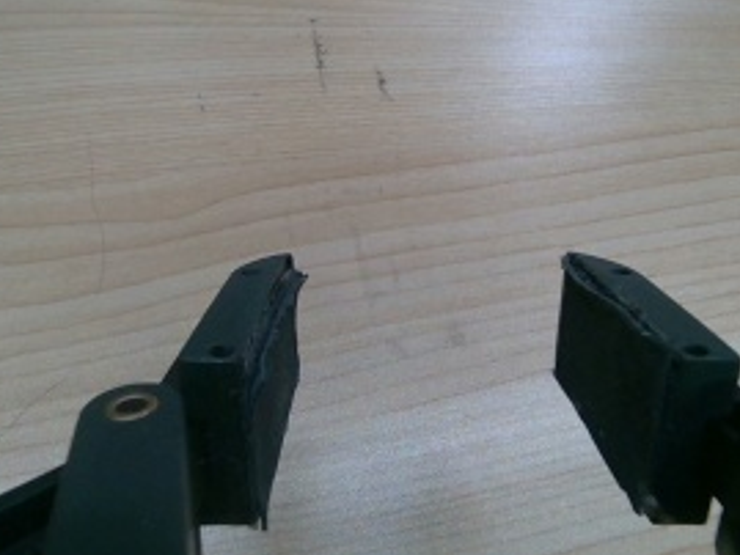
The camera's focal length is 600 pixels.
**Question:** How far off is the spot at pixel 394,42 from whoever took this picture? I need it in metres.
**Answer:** About 0.228 metres from the camera.

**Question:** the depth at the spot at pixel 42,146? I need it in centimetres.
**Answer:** The camera is 18.8 centimetres from the spot at pixel 42,146.

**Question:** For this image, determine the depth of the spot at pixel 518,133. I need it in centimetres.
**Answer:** Its depth is about 20.8 centimetres.

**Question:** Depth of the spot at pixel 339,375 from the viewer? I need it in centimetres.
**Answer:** Maybe 15.6 centimetres.

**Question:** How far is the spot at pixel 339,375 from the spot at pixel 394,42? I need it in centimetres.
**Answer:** Best guess: 13.7 centimetres.

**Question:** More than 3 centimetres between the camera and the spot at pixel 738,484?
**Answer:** Yes.

